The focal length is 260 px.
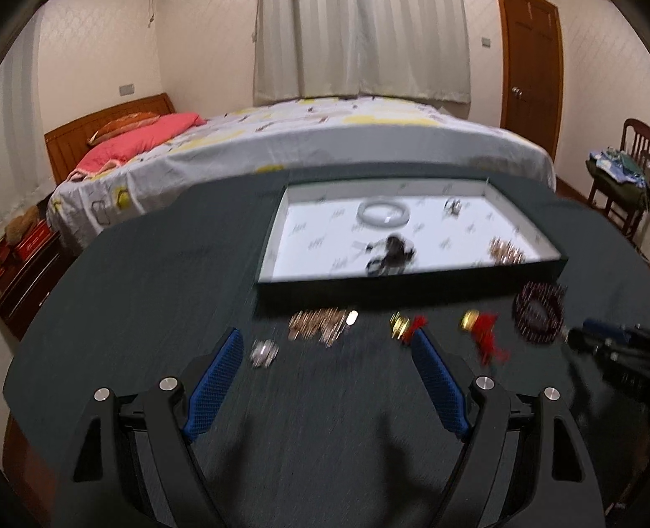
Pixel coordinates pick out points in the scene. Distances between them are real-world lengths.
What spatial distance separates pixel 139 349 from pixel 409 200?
1.271 feet

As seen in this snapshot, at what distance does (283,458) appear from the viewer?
12.3cm

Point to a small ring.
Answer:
(453, 207)

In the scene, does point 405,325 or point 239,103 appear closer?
point 405,325

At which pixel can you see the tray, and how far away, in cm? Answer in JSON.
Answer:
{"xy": [411, 285], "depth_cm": 20.1}

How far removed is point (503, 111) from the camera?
5.010 ft

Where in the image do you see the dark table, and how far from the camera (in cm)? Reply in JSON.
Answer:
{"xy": [160, 287], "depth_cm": 25.6}

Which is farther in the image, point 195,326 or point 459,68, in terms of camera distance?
point 459,68

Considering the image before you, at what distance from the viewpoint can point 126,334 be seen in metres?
0.203

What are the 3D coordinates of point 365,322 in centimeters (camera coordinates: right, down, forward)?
(3.2, 4.7, 20.3)

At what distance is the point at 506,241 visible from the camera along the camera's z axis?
267mm

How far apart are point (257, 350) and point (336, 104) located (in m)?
1.373

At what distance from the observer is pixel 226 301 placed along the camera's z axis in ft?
0.762

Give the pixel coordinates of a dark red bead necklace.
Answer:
(538, 314)

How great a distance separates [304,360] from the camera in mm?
180

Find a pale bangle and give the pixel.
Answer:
(384, 212)

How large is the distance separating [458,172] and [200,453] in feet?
2.077

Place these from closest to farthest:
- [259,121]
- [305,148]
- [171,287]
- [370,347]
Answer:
[370,347] → [171,287] → [305,148] → [259,121]

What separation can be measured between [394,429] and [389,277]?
112 millimetres

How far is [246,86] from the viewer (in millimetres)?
1616

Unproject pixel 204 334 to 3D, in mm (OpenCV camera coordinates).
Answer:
(-106, 61, 204)

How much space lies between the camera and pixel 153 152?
77.8 centimetres
